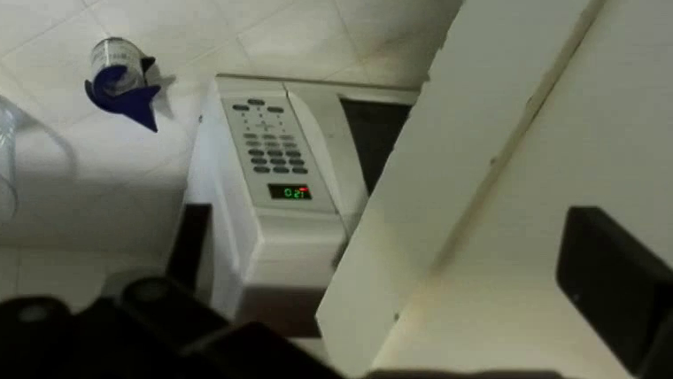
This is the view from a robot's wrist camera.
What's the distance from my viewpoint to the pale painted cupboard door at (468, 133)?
roughly 12.5 inches
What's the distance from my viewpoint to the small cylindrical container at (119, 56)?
roughly 24.1 inches
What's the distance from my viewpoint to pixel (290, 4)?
roughly 26.2 inches
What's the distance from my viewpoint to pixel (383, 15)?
roughly 28.0 inches
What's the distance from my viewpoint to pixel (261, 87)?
roughly 27.2 inches
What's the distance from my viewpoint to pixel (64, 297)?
roughly 30.0 inches
